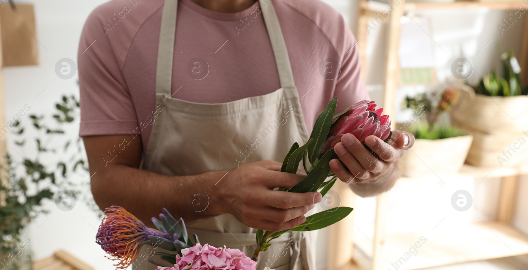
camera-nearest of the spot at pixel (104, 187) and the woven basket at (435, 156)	the spot at pixel (104, 187)
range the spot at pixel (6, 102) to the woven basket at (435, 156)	129 cm
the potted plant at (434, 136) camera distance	166 cm
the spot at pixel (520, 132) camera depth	168 cm
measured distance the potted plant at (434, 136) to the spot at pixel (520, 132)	29 cm
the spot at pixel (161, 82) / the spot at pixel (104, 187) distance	21 cm
